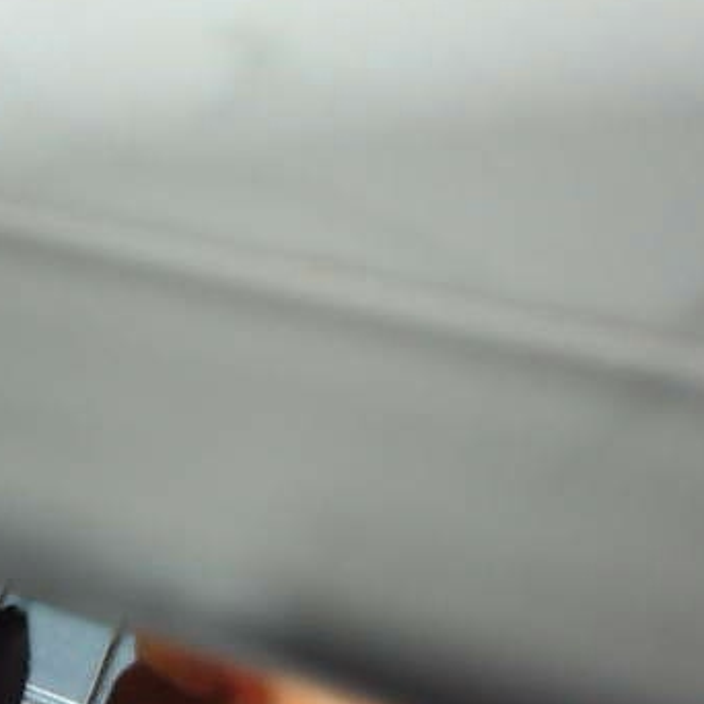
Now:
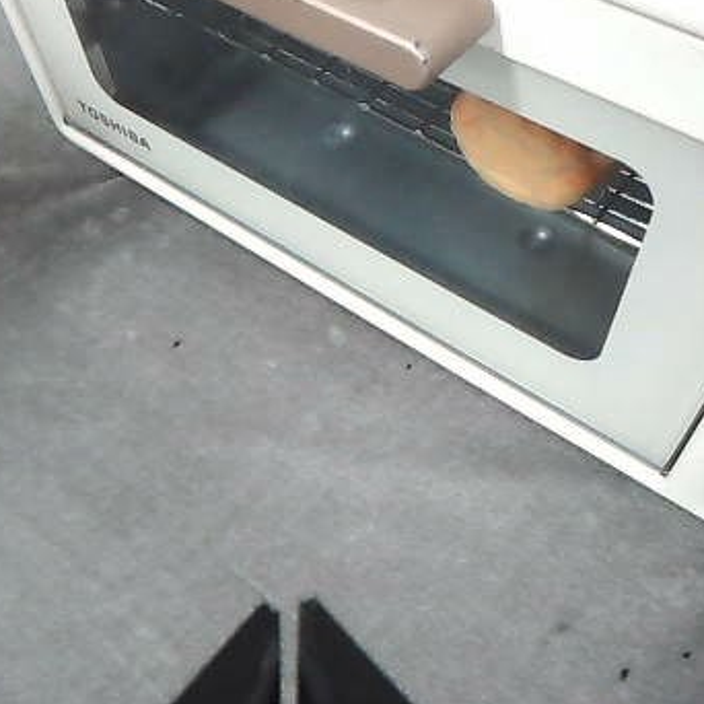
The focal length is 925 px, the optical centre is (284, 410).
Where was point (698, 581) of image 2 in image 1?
out of view
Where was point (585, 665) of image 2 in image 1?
out of view
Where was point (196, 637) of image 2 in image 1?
out of view
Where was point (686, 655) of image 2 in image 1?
out of view
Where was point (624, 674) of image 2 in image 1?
out of view
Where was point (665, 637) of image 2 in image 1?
out of view
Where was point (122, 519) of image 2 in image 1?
out of view
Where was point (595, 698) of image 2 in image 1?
out of view
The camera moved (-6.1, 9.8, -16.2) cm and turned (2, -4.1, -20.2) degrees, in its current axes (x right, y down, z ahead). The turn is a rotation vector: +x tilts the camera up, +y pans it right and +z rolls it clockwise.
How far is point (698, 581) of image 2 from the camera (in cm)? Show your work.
In image 1: out of view, so can't triangulate
Depth ≈ 32.7 cm
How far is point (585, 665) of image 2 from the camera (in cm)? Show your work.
In image 1: out of view, so can't triangulate
Depth ≈ 31.8 cm
